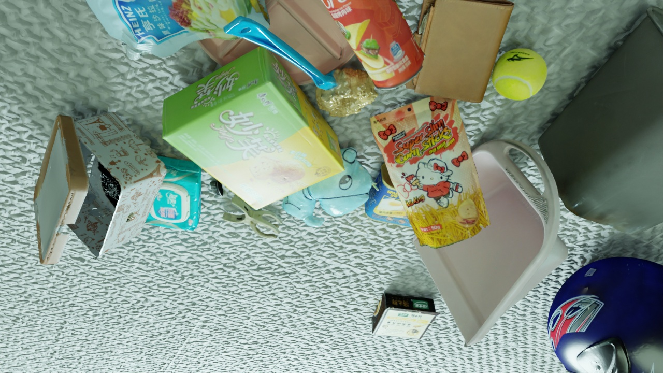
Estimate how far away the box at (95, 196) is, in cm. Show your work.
Edges: (99, 115), (99, 256)
True span parallel to the image plane ≈ 19.6 cm
Apparent span = 256 - 115 = 141 px
Focal length ≈ 480 px
Depth = focal length · true span / apparent span = 480 · 19.6 / 141 = 66.7 cm
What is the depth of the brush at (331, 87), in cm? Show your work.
Edges: (224, 29), (374, 99)
True span parallel to the image plane ≈ 19.5 cm
Apparent span = √((374 - 224)² + (99 - 29)²) = 166 px
Depth = focal length · true span / apparent span = 480 · 19.5 / 166 = 56.4 cm
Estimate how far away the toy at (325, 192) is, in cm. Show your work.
Edges: (285, 211), (356, 151)
True span parallel to the image plane ≈ 14.8 cm
Apparent span = √((356 - 285)² + (211 - 151)²) = 93 px
Depth = focal length · true span / apparent span = 480 · 14.8 / 93 = 76.4 cm
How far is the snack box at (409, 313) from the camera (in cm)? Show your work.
Edges: (373, 313), (432, 320)
True span parallel to the image plane ≈ 12.7 cm
Apparent span = √((432 - 373)² + (320 - 313)²) = 59 px
Depth = focal length · true span / apparent span = 480 · 12.7 / 59 = 103.3 cm
